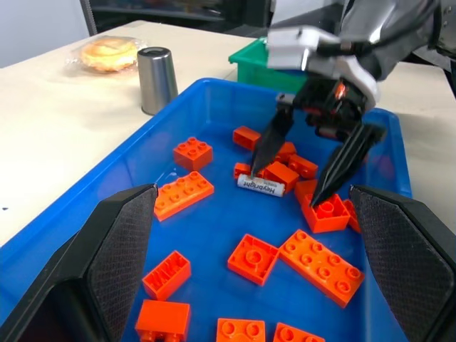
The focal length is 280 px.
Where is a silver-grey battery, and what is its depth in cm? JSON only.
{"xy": [155, 67], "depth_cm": 36.4}
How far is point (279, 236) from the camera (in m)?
0.238
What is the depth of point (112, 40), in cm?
53.6
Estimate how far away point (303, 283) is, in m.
0.206
